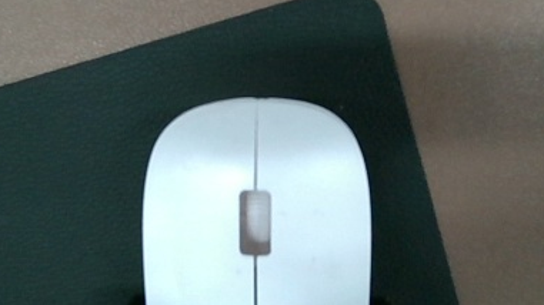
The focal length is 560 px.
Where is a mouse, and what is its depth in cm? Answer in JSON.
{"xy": [256, 217], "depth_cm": 14.2}
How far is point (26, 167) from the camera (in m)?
0.160
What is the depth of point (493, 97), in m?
0.159
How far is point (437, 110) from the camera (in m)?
0.159
